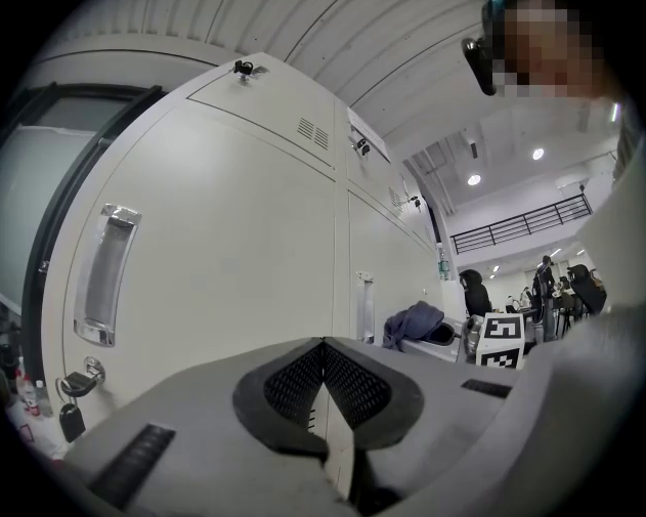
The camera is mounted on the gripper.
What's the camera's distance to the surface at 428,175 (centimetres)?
368.0 centimetres
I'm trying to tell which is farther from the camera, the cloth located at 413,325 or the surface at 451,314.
The surface at 451,314
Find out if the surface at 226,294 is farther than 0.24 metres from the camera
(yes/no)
No
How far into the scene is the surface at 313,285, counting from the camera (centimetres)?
17.2 centimetres
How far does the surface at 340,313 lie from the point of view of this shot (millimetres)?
187 millimetres
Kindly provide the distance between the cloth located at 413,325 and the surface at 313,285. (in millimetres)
161 millimetres
